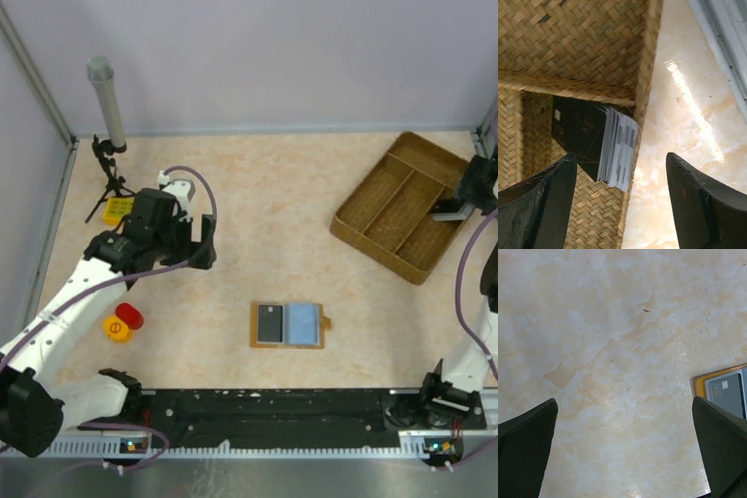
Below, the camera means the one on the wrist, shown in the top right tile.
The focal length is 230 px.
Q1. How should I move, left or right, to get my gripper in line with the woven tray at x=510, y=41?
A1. left

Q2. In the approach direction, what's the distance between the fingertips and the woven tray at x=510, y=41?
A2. 0.104 meters

